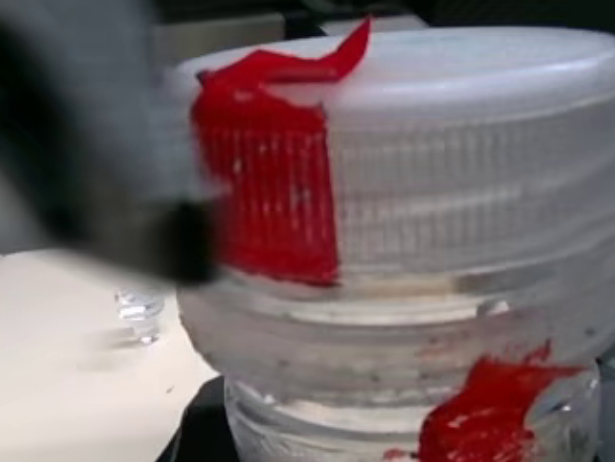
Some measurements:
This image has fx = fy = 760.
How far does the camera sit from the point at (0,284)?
roughly 58.6 cm

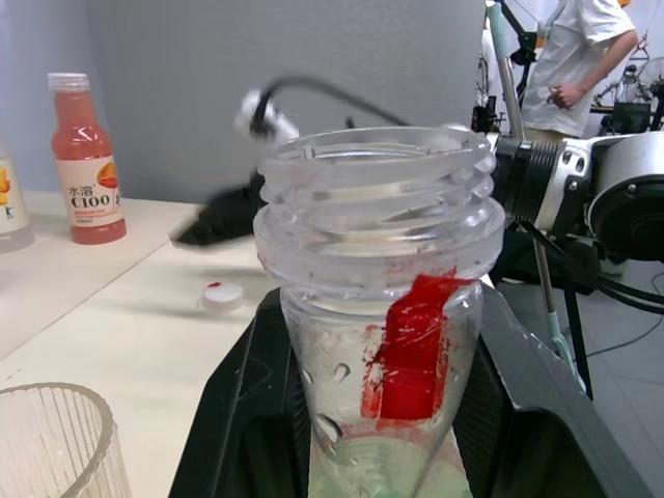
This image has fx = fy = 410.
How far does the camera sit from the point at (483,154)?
roughly 6.3 cm

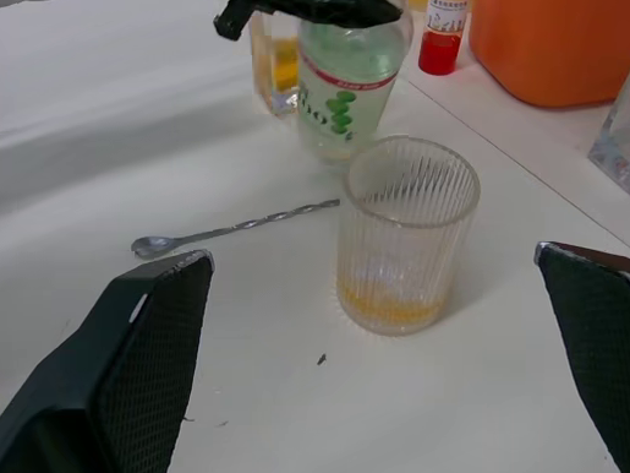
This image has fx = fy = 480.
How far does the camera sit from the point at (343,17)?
roughly 24.1 cm

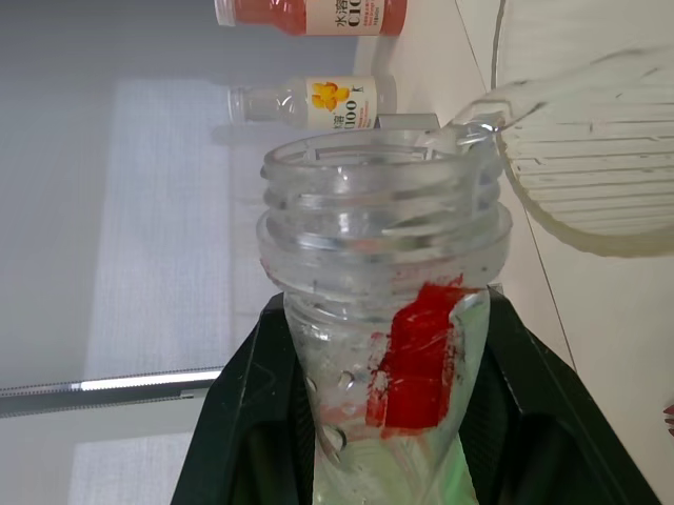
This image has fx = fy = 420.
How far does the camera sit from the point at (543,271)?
roughly 22.4 cm

